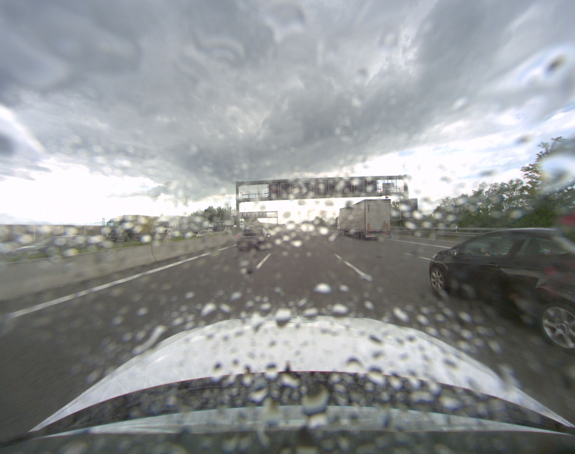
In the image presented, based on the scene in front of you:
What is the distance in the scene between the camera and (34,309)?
4.83 metres

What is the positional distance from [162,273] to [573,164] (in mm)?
45981

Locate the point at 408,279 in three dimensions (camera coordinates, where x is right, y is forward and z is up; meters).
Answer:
(3.37, 6.67, -1.43)

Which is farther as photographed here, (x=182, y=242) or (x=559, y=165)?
(x=559, y=165)

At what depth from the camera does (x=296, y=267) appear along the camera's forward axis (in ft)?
29.2

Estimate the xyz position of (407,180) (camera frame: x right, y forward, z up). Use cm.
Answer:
(1793, 3547, 688)

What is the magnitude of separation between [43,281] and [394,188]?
37.6 meters

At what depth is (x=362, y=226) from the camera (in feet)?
80.5

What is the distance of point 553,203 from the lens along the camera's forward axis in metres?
27.2

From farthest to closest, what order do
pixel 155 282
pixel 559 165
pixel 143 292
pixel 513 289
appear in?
pixel 559 165 → pixel 155 282 → pixel 143 292 → pixel 513 289

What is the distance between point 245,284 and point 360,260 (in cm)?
576

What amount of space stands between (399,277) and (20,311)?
847cm

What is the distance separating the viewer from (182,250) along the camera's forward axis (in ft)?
44.8

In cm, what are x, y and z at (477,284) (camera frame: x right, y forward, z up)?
(329, 412, -99)

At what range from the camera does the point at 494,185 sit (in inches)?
1460

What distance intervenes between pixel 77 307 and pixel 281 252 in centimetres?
1014

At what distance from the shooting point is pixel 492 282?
378cm

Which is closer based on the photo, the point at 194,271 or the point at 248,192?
the point at 194,271

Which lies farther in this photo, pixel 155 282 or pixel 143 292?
pixel 155 282

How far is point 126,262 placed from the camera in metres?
9.27

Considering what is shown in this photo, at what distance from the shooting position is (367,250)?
14800 millimetres

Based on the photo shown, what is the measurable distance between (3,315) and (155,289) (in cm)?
246

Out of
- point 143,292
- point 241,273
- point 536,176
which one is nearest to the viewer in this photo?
point 143,292
